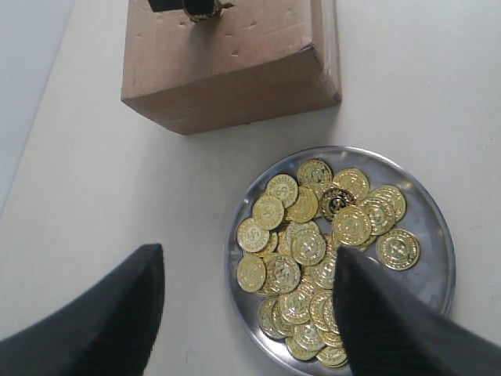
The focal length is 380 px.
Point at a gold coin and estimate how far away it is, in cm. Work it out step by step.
Pixel: (399, 250)
Edges: (398, 229), (398, 269)
Span in the image = 269 - 229 = 40 px
Actual span ~ 3.3 cm
Depth = focal length * actual span / span in the image = 380 * 3.3 / 40 = 31.4 cm
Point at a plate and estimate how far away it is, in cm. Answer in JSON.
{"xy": [430, 280], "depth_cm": 31.0}
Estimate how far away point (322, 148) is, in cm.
36.6
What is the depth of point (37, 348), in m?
0.064
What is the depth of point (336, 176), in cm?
36.2
